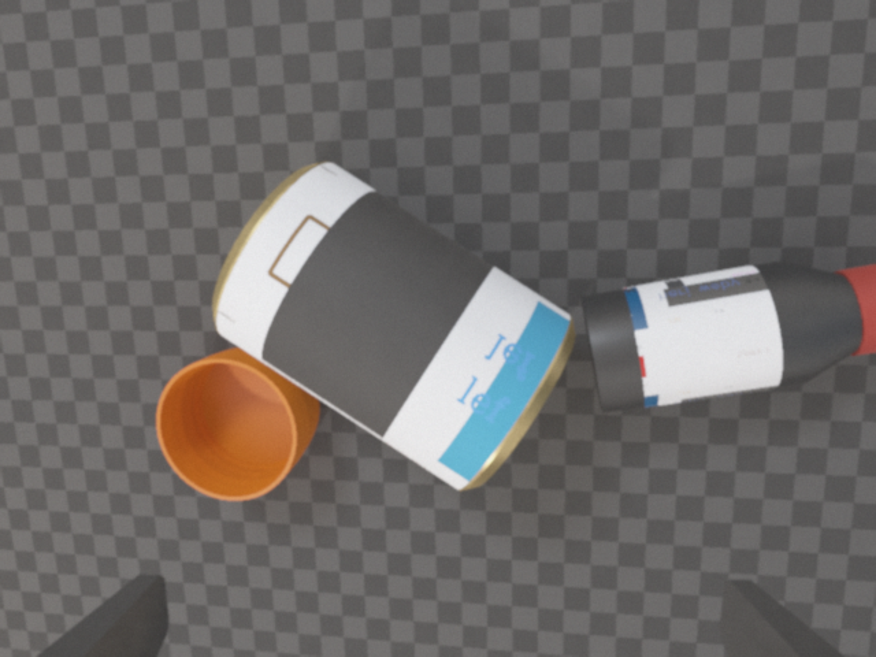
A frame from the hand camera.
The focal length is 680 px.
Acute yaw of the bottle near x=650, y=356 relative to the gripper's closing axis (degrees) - 12°
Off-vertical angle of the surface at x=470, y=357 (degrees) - 68°
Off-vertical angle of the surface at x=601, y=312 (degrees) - 37°
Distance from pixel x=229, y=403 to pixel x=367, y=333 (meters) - 0.118 metres
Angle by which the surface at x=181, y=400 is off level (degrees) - 88°
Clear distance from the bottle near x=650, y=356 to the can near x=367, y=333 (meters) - 0.005 metres
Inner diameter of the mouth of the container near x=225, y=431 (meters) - 0.056 metres
